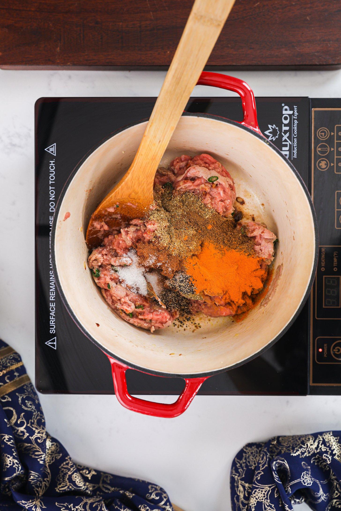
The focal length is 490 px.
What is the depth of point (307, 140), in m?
0.503
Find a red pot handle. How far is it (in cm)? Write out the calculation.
Pixel: (151, 405)
Edges: (113, 386), (190, 403)
Span in the image = √((190 - 113)² + (403 - 386)²) = 79 px
Actual span ≈ 7.2 cm
Depth = focal length × actual span / span in the image = 490 × 7.2 / 79 = 44.7 cm
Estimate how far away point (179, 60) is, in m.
0.369
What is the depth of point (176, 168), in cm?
49.2
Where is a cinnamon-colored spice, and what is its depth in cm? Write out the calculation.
Pixel: (193, 226)
Edges: (149, 212), (253, 244)
Span in the image = √((253 - 149)² + (244 - 212)²) = 109 px
Actual span ≈ 10.3 cm
Depth = focal length × actual span / span in the image = 490 × 10.3 / 109 = 46.3 cm
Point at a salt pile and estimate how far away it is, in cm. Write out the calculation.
Pixel: (134, 275)
Edges: (127, 254), (140, 293)
Span in the image = √((140 - 127)² + (293 - 254)²) = 41 px
Actual span ≈ 4.0 cm
Depth = focal length × actual span / span in the image = 490 × 4.0 / 41 = 47.8 cm
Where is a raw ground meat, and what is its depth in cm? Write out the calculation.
Pixel: (145, 231)
Edges: (114, 309), (232, 179)
Span in the image = √((232 - 114)² + (309 - 179)²) = 176 px
Actual span ≈ 17.0 cm
Depth = focal length × actual span / span in the image = 490 × 17.0 / 176 = 47.3 cm
